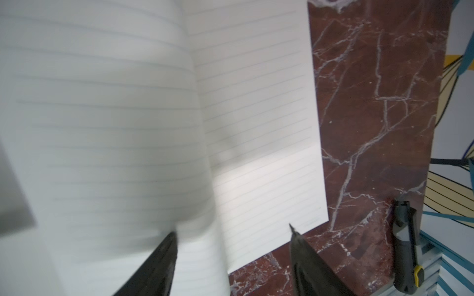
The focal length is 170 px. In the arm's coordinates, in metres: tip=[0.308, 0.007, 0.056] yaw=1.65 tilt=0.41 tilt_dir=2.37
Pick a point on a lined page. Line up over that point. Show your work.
Lined page: pixel (250, 46)
Where the gripper would land: (217, 201)
Gap right in the image ≈ 0.022 m
Gap up in the image ≈ 0.109 m
Image right, in the arm's axes = (cos(yaw), sin(yaw)) = (cos(1.65), sin(1.65)) = (-0.079, 0.997)
Image up, in the arm's axes = (-sin(yaw), cos(yaw)) = (-0.997, -0.079)
Move = gap right × image right + gap up × image up = 0.022 × (-0.079, 0.997) + 0.109 × (-0.997, -0.079) = (-0.110, 0.013) m
Target = tip + move = (0.308, 0.007) + (-0.110, 0.013) = (0.198, 0.020) m
Distance to move = √((-0.110)² + 0.013²) = 0.111 m
Lined up to begin with (within 0.02 m)? 0.111 ≥ 0.02, so no
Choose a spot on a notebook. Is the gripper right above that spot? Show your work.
Notebook: pixel (224, 172)
Where the gripper would land: (217, 201)
Gap right in the image ≈ 0.006 m
Gap up in the image ≈ 0.024 m
Image right, in the arm's axes = (cos(yaw), sin(yaw)) = (cos(1.65), sin(1.65)) = (-0.079, 0.997)
Image up, in the arm's axes = (-sin(yaw), cos(yaw)) = (-0.997, -0.079)
Move = gap right × image right + gap up × image up = 0.006 × (-0.079, 0.997) + 0.024 × (-0.997, -0.079) = (-0.024, 0.004) m
Target = tip + move = (0.308, 0.007) + (-0.024, 0.004) = (0.284, 0.011) m
Distance to move = √((-0.024)² + 0.004²) = 0.024 m
Lined up (within 0.02 m)? 0.024 ≥ 0.02, so no
